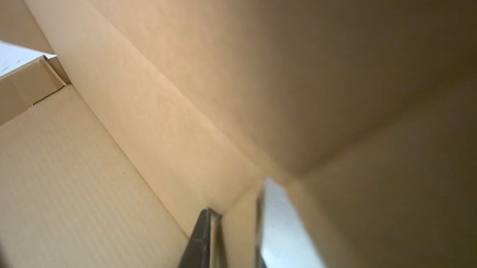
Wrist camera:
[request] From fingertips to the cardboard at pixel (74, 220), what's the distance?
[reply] about 7.6 in
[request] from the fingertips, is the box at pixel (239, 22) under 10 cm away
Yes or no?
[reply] yes
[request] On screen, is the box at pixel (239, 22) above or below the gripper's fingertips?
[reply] above
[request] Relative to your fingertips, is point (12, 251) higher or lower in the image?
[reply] lower
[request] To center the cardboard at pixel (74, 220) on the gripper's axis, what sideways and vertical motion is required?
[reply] left: 5.9 in, down: 3.9 in
